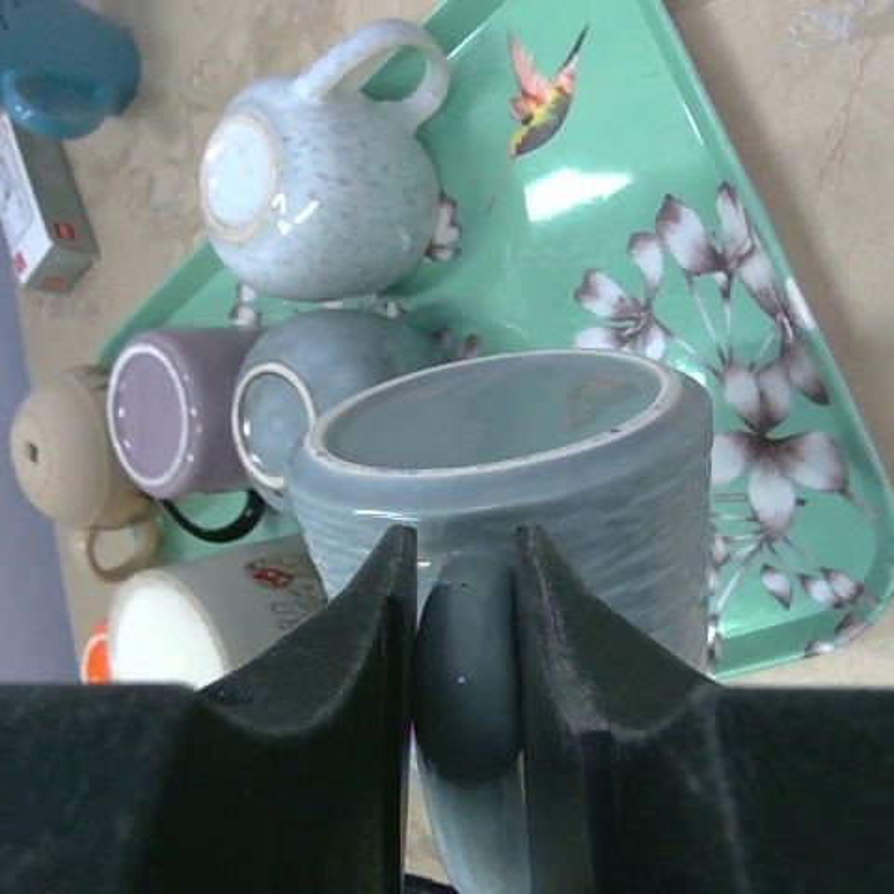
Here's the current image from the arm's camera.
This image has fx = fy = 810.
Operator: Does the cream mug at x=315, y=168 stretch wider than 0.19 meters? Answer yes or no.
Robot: No
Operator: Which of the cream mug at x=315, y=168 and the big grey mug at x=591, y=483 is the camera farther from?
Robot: The cream mug
